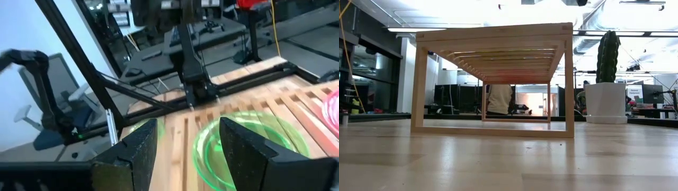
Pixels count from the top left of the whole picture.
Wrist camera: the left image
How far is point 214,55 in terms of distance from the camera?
3419 mm

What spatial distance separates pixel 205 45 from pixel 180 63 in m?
0.18

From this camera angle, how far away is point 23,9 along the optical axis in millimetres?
2413

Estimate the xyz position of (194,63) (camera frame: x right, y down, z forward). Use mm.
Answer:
(79, -119, 628)

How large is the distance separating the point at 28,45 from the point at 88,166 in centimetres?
335.7

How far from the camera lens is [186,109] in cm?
70.9

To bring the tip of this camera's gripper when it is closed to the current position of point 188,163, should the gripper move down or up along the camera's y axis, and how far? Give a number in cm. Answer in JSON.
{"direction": "down", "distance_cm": 9.3}

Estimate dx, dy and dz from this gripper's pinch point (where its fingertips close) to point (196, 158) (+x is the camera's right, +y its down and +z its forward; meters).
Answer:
(0.027, 0.078, 0.158)

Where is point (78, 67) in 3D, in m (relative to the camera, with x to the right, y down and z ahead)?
(-0.333, -0.100, 0.602)

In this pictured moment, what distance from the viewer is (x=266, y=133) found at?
0.28 m

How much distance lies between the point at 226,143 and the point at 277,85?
0.67 m

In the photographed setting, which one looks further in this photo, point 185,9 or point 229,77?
point 229,77

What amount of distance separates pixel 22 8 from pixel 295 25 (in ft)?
14.93

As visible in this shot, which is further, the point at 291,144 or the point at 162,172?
the point at 162,172

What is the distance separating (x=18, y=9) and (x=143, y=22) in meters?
3.21

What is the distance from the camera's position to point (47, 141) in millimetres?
1589

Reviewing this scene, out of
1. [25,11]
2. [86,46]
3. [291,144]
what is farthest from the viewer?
[86,46]

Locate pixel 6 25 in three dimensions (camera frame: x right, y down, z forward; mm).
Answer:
(-2335, -980, 2385)

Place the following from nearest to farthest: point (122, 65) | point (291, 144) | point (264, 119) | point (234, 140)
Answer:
point (234, 140), point (291, 144), point (264, 119), point (122, 65)

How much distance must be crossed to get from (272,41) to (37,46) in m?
3.84

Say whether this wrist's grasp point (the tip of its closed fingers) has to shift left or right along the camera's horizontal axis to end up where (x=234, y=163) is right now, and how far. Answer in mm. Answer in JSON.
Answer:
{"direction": "right", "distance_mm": 20}

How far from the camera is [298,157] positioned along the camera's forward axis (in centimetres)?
6.0

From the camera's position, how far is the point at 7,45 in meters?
2.43

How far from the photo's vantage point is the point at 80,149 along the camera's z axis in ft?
7.10

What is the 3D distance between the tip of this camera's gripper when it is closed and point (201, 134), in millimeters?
209

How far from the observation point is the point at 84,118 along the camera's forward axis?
1.67m

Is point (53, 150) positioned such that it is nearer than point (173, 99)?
No
